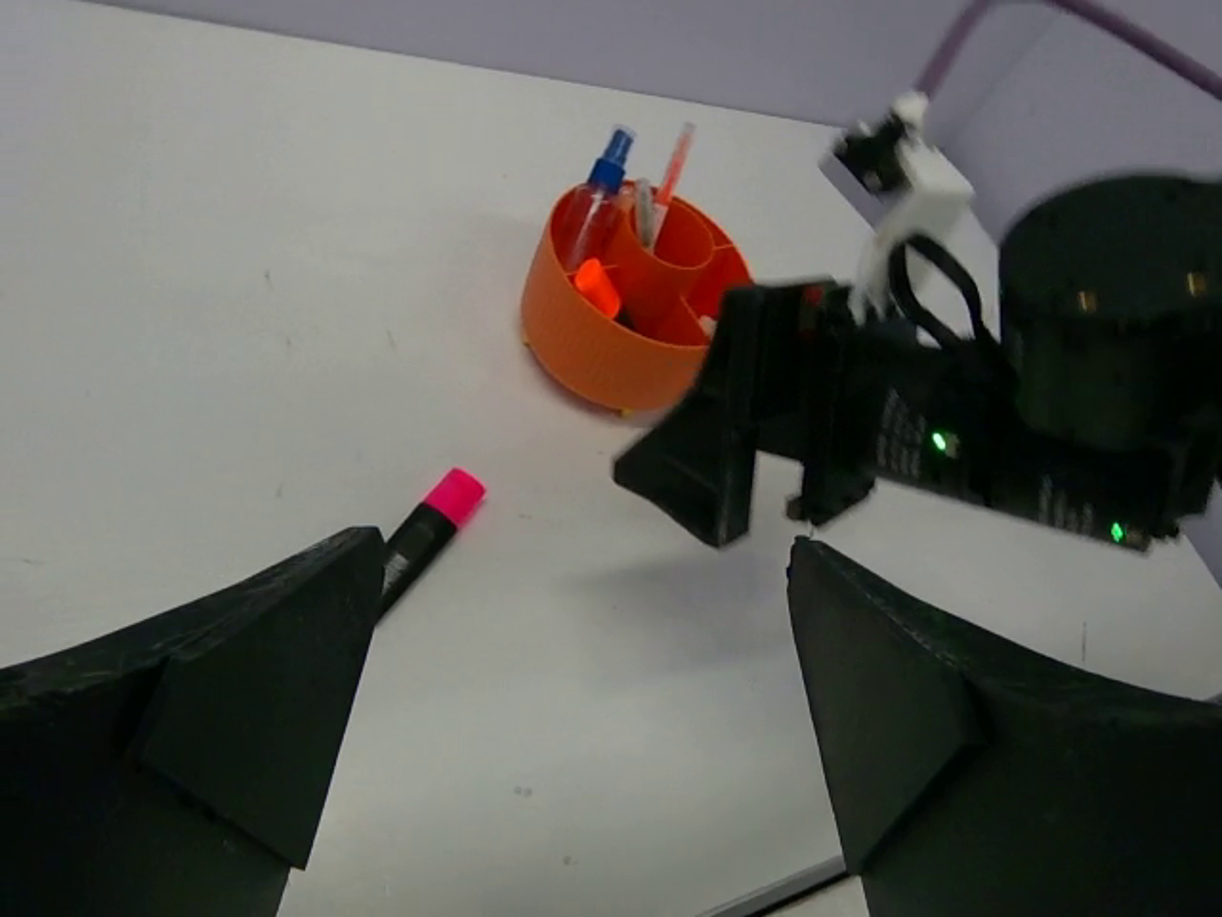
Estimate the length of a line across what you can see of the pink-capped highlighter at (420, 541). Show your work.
Physical size ~ 2.7 cm
Endpoints: (401, 524), (437, 555)
Size in pixels = sqrt((437 - 401)**2 + (555 - 524)**2) = 48 px
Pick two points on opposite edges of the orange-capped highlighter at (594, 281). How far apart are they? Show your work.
Physical size ~ 3.4 cm
Endpoints: (580, 267), (619, 307)
Size in pixels = sqrt((619 - 580)**2 + (307 - 267)**2) = 56 px
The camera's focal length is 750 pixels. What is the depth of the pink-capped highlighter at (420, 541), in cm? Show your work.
Depth = focal length * physical size / size in pixels = 750 * 2.7 / 48 = 42.2 cm
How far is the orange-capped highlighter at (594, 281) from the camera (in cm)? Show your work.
Depth = focal length * physical size / size in pixels = 750 * 3.4 / 56 = 45.5 cm
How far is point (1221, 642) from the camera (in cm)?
66.7
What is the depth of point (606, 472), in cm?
51.0
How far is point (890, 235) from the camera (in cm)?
27.1
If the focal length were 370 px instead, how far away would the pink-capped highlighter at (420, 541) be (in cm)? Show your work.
Depth = focal length * physical size / size in pixels = 370 * 2.7 / 48 = 20.8 cm
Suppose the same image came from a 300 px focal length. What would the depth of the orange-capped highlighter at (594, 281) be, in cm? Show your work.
Depth = focal length * physical size / size in pixels = 300 * 3.4 / 56 = 18.2 cm
